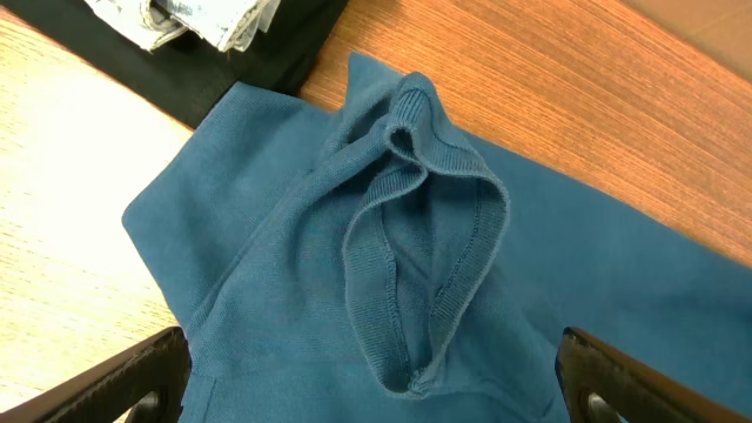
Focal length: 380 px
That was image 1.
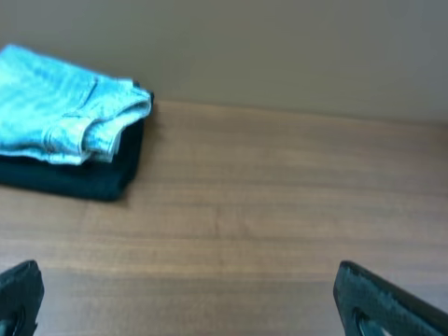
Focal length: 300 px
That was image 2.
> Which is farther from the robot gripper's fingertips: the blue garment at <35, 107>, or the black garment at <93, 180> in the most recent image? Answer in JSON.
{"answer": "blue garment"}
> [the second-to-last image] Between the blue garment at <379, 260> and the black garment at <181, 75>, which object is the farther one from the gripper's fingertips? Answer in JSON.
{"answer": "black garment"}
